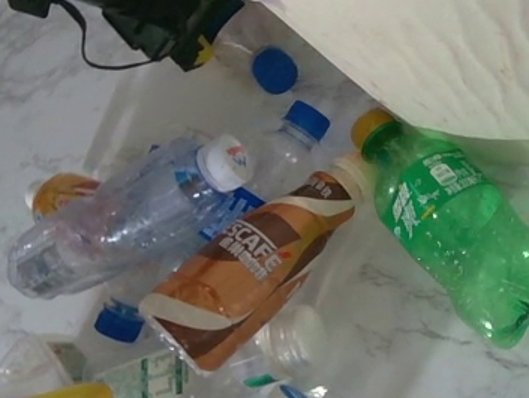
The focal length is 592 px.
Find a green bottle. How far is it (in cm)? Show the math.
Location: (471, 241)
Endpoints: (422, 266), (498, 190)
Size in pixels = √((498 - 422)² + (266 - 190)²) = 107 px
True size ≈ 5.8 cm
Distance from the camera = focal length × true size / size in pixels = 592 × 5.8 / 107 = 32.1 cm
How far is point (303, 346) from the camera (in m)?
0.342
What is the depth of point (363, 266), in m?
0.387
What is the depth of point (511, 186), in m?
0.357
